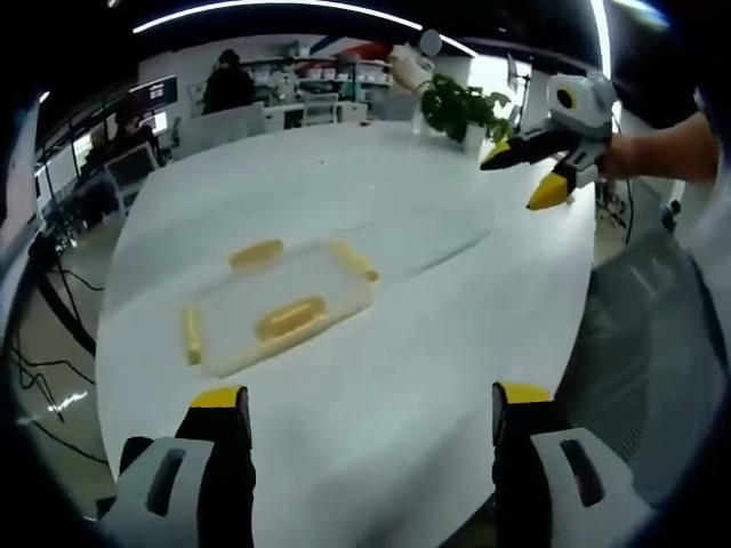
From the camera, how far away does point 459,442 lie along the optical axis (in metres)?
0.138

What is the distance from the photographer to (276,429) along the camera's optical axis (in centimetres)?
13.8

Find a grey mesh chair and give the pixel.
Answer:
[651, 343]

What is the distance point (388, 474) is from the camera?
0.399ft

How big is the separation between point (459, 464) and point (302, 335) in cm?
16.1

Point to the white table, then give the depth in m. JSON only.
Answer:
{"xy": [434, 343], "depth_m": 0.203}

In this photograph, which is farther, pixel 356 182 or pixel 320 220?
pixel 356 182

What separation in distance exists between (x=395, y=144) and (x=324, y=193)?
0.474 meters

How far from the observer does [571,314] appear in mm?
232

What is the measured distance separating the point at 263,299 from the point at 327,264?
0.081 meters

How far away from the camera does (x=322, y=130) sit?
88.3cm

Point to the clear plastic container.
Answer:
(280, 303)

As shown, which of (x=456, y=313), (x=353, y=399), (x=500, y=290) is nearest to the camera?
(x=353, y=399)

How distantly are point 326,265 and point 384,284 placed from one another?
68 mm

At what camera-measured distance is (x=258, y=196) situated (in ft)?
1.277

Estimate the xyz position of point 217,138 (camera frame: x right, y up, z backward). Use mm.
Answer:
(-743, 661, -860)

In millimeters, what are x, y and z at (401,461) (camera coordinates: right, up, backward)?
(20, -127, -129)

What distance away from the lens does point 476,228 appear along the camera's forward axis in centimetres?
35.4

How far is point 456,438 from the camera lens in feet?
0.461

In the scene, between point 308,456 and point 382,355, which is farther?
point 382,355

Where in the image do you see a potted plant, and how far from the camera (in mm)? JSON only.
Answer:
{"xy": [463, 107], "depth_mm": 636}
